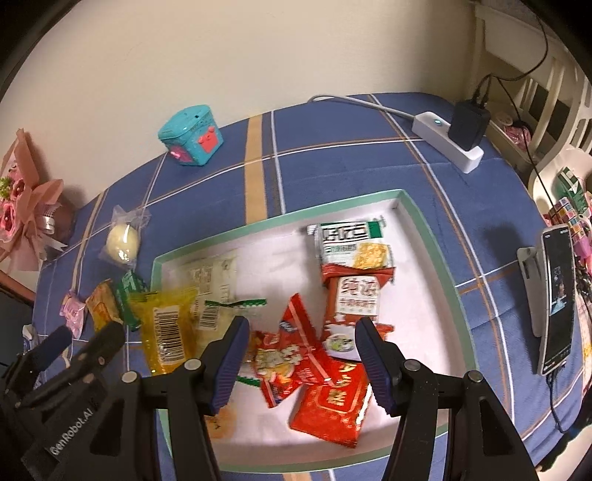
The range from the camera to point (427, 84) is 13 in.
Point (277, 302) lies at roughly 8 in from the camera.
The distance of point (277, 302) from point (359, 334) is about 5 in.
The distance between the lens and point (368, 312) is 6 in.
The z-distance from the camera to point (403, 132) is 11 in.
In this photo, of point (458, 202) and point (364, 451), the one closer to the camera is point (364, 451).
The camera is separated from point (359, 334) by 4 in.
